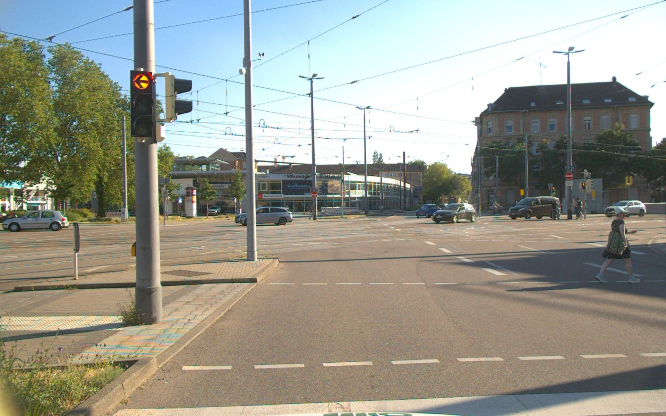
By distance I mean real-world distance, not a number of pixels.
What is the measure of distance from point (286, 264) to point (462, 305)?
689 centimetres

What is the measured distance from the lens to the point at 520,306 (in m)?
8.86

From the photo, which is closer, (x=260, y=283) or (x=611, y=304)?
(x=611, y=304)

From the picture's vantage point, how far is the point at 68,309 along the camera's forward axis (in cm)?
869

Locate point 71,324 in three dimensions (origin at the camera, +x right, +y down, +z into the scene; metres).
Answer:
(-3.60, 1.53, 7.54)

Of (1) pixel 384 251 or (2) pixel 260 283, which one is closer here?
(2) pixel 260 283

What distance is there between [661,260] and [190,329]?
15037 millimetres

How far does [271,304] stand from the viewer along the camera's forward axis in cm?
892

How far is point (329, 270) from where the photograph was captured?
548 inches

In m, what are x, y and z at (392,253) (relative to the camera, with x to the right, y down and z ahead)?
(1.76, 1.54, 18.40)

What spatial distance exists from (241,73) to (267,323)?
8.76m

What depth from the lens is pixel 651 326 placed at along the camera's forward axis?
749cm

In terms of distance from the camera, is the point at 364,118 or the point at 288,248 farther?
the point at 364,118

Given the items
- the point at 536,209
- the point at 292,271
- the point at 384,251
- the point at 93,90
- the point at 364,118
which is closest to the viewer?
the point at 292,271

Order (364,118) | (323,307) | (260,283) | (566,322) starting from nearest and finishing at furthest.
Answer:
1. (566,322)
2. (323,307)
3. (260,283)
4. (364,118)

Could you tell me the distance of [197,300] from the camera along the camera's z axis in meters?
9.18

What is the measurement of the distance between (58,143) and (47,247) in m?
42.2

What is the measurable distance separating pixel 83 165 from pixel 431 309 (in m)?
70.2

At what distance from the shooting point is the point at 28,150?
69794 mm

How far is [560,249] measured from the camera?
20107mm

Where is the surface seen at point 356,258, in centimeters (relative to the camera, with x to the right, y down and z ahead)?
(56, 157, 1719)

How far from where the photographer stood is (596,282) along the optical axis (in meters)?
11.9

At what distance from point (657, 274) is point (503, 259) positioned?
169 inches
